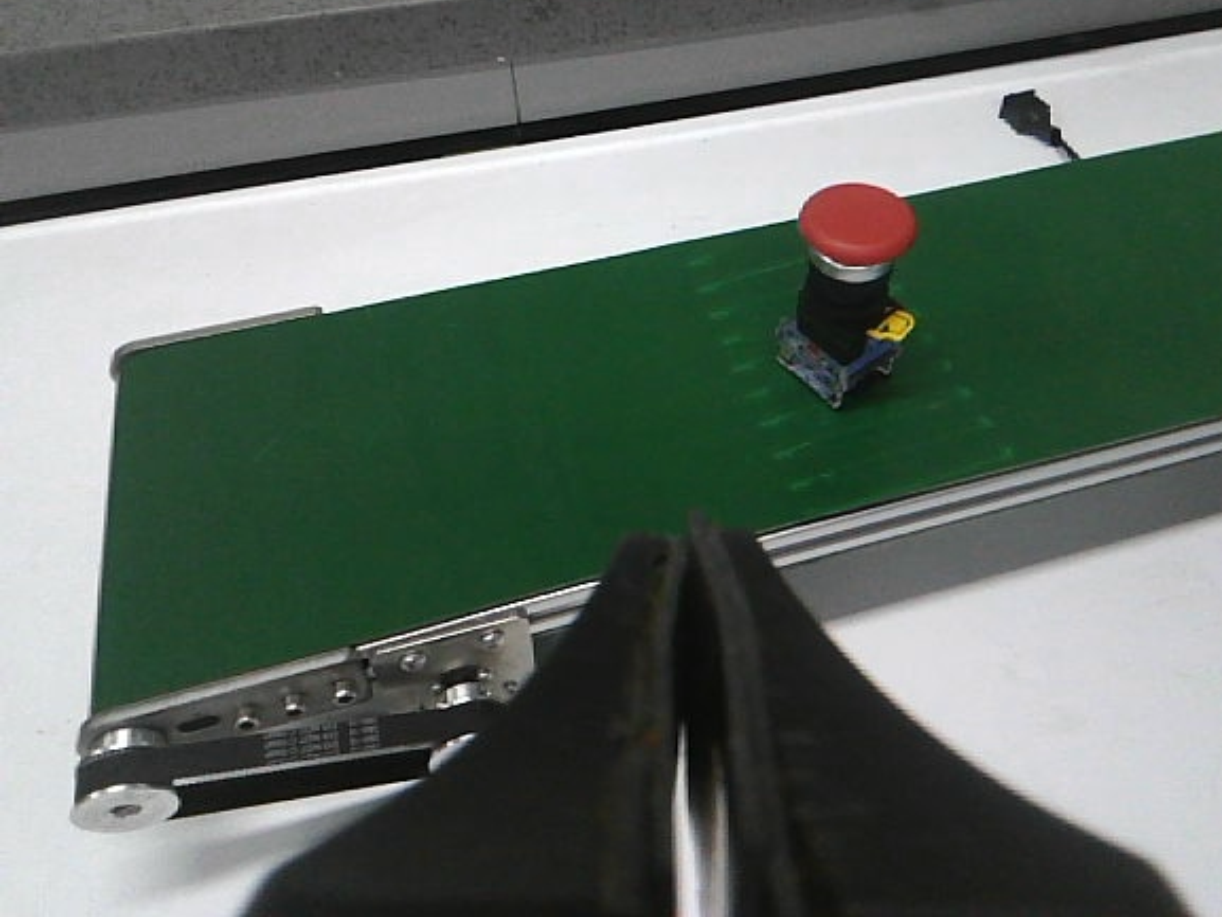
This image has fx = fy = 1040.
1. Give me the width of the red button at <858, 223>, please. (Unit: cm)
about 3.5 cm
